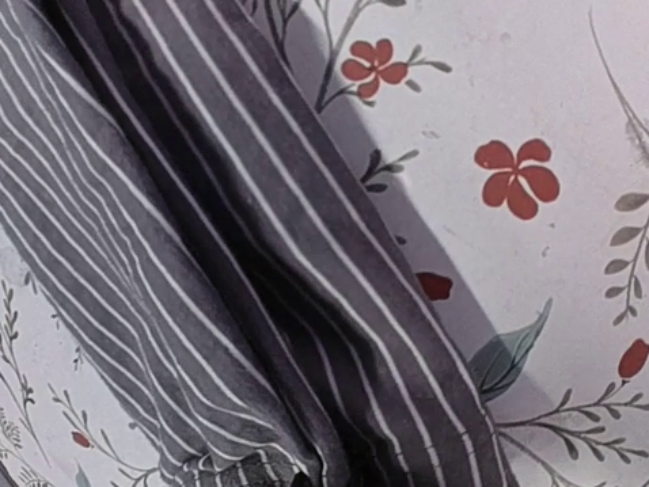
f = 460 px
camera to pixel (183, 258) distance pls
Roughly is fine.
approximately 98 mm
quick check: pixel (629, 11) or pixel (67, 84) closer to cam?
pixel (629, 11)
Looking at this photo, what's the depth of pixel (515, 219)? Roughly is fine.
approximately 86 mm
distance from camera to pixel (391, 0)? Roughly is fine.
approximately 84 mm
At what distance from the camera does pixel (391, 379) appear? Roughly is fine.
approximately 98 mm
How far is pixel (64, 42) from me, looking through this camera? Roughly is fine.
approximately 103 mm
